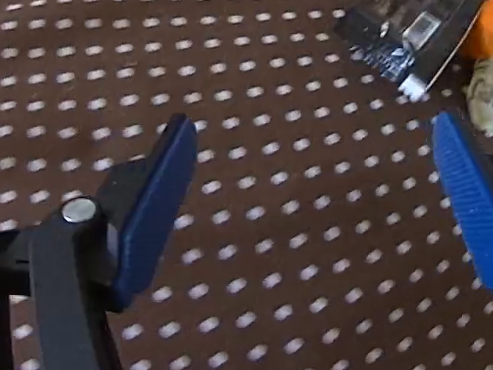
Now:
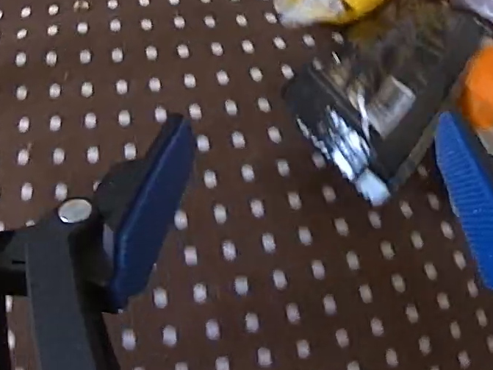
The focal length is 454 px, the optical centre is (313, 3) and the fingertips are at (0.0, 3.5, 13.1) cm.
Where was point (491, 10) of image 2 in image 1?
out of view
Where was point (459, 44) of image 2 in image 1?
out of view
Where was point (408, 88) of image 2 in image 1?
[437, 18]
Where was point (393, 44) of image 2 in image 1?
out of view
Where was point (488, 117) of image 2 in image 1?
out of view
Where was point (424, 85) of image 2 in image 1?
[447, 20]
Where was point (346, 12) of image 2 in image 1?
out of view
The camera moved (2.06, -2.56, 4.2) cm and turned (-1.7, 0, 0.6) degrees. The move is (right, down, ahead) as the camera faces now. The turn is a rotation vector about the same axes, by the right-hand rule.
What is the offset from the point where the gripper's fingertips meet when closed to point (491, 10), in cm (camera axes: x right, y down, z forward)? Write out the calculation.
Same point in image 1: out of view, so can't triangulate
Estimated depth ≈ 18.6 cm
Right of the camera ≈ 7.7 cm
Down from the camera ≈ 0.3 cm
From the fingertips = (right, down, depth) − fingertips = (7.7, 0.3, 18.6) − (0.0, 3.5, 13.1) = (7.7, -3.2, 5.5) cm
Would the fingertips close on that exact spot? no
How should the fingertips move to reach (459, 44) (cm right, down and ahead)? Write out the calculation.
Same point in image 1: out of view, so can't triangulate
Estimated depth ≈ 15.1 cm
Right of the camera ≈ 5.1 cm
Down from the camera ≈ 1.4 cm
From the fingertips = (right, down, depth) − fingertips = (5.1, 1.4, 15.1) − (0.0, 3.5, 13.1) = (5.1, -2.1, 2.0) cm
Would the fingertips close on that exact spot? no
